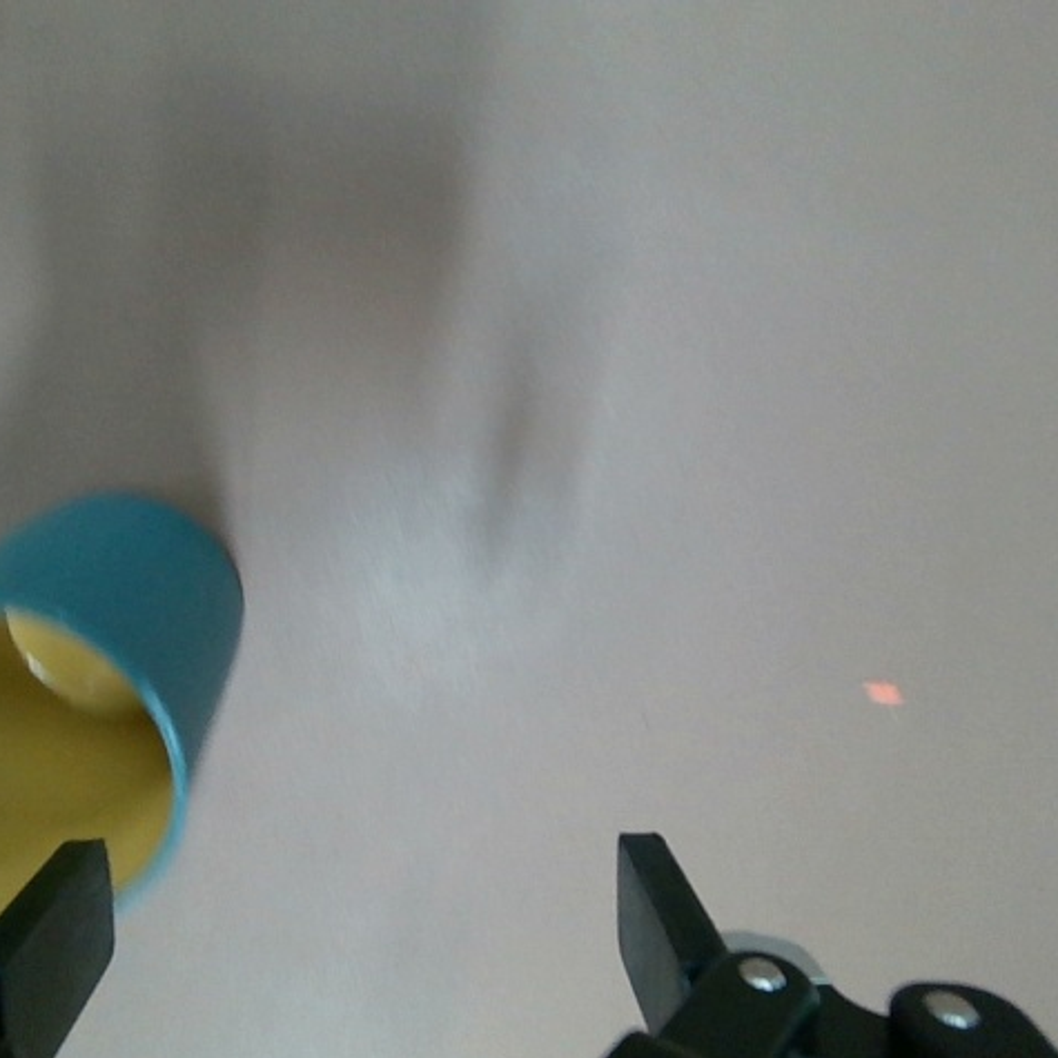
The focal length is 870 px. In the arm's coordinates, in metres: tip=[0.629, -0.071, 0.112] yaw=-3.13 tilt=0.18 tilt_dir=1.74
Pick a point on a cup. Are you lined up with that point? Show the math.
Cup: at (18, 711)
Spot straight below the gripper: (372, 627)
Gap right in the image ≈ -0.103 m
Gap up in the image ≈ -0.015 m
Image right, in the arm's axes = (cos(yaw), sin(yaw)) = (cos(-3.13), sin(-3.13)) = (-1.000, -0.012)
Image up, in the arm's axes = (-sin(yaw), cos(yaw)) = (0.012, -1.000)
Move = gap right × image right + gap up × image up = -0.103 × (-1.000, -0.012) + (-0.015) × (0.012, -1.000) = (0.103, 0.016) m
Goal = tip + move = (0.629, -0.071) + (0.103, 0.016) = (0.732, -0.055) m
Distance to move = √(0.103² + 0.016²) = 0.104 m
Lined up (within 0.02 m)? 0.104 ≥ 0.02, so no
